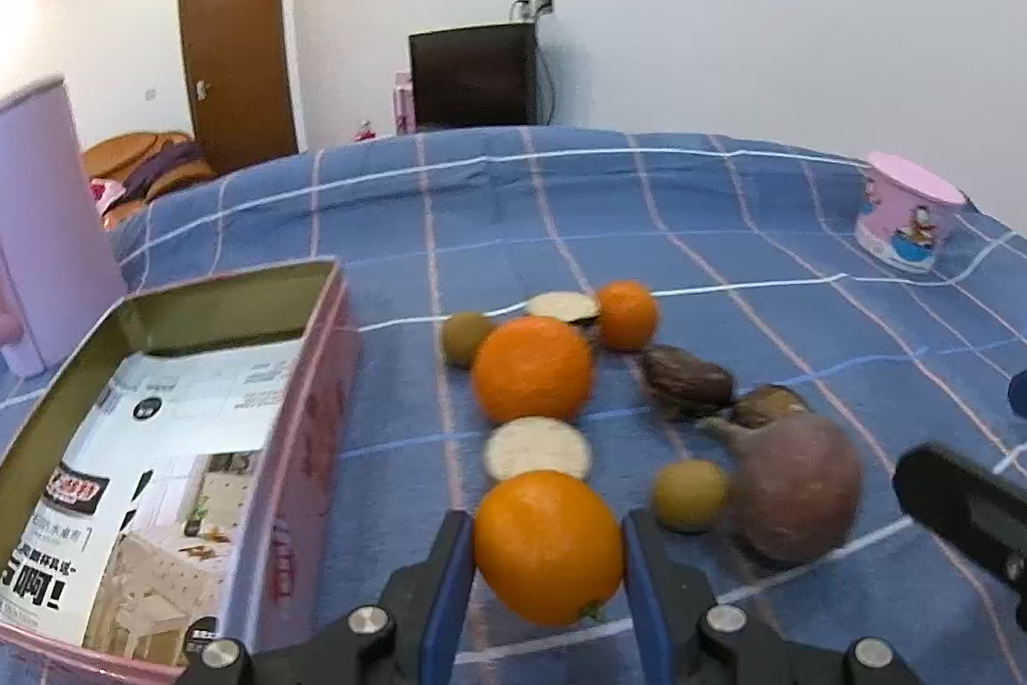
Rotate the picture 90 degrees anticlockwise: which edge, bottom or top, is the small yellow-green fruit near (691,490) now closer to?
top
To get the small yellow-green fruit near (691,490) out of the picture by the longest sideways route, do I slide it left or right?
left
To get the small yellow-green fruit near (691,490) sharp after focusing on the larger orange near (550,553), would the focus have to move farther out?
yes
